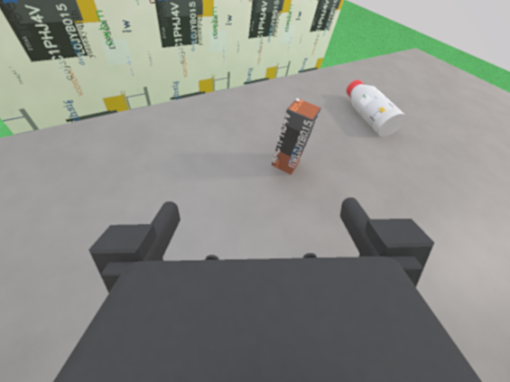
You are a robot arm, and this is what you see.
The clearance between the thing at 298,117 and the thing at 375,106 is 149 millimeters.
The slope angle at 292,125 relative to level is 90 deg.
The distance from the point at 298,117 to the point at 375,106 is 199 millimeters.
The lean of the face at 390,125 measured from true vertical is 0 deg.
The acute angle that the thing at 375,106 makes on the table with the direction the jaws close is 74 deg.
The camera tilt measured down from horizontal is 53 deg.
